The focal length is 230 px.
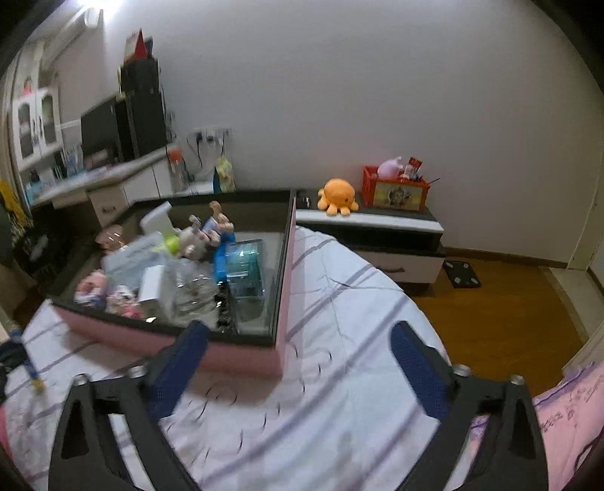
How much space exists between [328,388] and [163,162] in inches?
52.84

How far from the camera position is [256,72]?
901mm

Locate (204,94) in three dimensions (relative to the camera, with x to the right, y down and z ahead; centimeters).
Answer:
(-51.2, -91.1, 97.4)

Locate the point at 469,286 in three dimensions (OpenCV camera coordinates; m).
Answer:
(1.082, 0.169, 1.162)

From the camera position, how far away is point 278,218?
32.4 cm

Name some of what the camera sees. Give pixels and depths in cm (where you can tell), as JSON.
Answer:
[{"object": "orange plush octopus", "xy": [337, 197], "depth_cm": 99.8}, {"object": "low cabinet", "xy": [378, 223], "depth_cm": 96.2}, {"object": "red crate", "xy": [395, 191], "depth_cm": 102.1}, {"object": "clear teal case", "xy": [245, 272]}]

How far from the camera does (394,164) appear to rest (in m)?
0.99

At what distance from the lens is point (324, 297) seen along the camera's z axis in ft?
0.76

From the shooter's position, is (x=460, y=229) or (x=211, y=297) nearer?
(x=211, y=297)

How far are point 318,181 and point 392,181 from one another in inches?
16.71

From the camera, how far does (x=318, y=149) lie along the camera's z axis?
114.5 centimetres

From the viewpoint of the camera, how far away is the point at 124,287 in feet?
0.62

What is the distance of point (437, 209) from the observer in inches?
49.42

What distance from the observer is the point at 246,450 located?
11.6 cm

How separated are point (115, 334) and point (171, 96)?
142.9cm

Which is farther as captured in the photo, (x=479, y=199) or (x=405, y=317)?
(x=479, y=199)

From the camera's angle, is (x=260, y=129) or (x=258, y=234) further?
(x=260, y=129)

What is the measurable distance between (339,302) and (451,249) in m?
1.57
